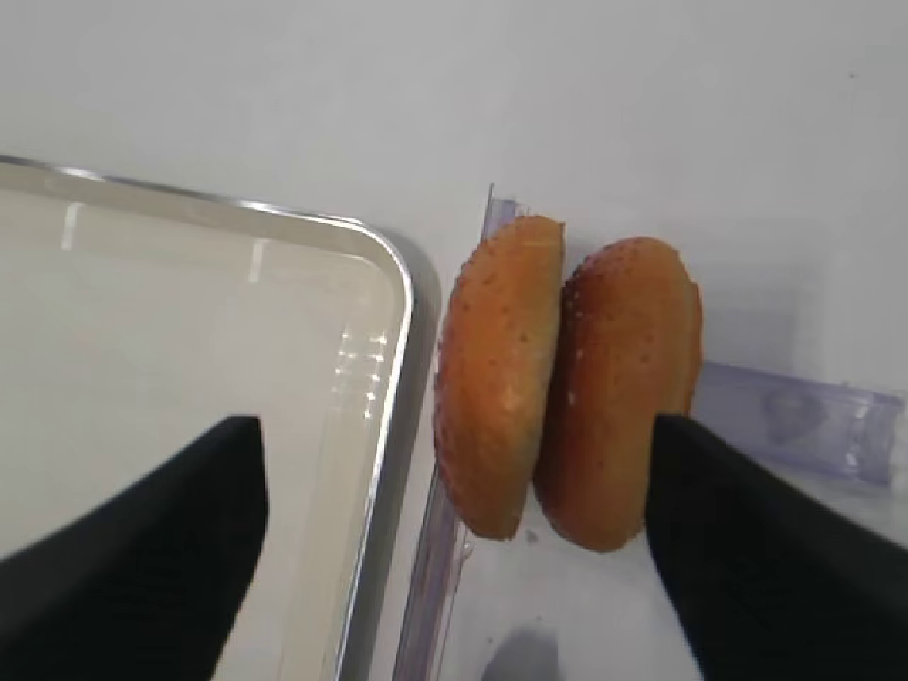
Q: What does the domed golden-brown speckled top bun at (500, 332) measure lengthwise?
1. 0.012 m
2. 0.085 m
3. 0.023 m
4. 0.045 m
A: 2
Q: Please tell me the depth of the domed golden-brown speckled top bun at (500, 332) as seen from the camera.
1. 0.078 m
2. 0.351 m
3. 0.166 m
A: 3
